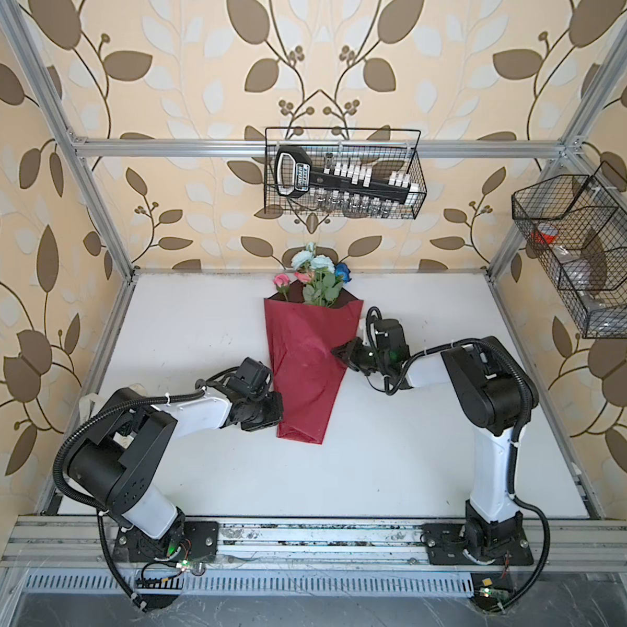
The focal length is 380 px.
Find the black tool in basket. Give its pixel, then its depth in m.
(295, 175), 0.877 m
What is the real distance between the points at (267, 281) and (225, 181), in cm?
33.1
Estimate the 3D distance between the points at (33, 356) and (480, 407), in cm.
86.8
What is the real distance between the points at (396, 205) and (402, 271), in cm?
40.2
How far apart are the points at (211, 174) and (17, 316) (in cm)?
55.9
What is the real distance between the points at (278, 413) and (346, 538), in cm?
27.9
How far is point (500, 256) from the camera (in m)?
1.194
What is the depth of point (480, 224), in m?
1.120
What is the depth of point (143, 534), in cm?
61.1
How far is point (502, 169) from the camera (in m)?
0.994
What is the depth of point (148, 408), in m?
0.512
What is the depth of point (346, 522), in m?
0.778
